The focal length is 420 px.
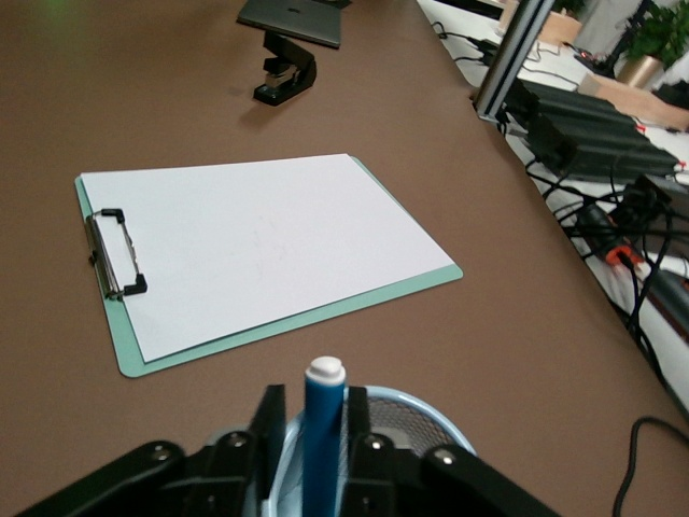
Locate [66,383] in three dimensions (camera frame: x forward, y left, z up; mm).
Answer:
(244, 166, -73)

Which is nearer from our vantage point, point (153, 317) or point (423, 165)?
point (153, 317)

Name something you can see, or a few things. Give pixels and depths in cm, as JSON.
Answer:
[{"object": "marker", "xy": [323, 430], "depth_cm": 14.5}]

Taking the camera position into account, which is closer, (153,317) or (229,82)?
(153,317)

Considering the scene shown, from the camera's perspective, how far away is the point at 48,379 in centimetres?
24.3

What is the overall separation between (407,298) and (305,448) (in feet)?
0.769

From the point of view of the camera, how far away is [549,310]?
410 mm

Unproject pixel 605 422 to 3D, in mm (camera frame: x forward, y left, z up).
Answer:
(326, -204, -128)

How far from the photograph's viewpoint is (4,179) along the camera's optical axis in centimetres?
35.1

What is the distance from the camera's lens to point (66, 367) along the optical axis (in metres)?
0.251

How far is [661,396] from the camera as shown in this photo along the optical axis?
363 mm

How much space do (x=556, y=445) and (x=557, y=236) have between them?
0.300m

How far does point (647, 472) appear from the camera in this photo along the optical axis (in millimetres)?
303

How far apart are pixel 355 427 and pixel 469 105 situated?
31.54 inches

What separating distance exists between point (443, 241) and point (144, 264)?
0.290m

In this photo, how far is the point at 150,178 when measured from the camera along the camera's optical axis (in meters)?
0.399

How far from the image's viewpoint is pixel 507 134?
76.4 centimetres

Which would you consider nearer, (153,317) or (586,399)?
(153,317)
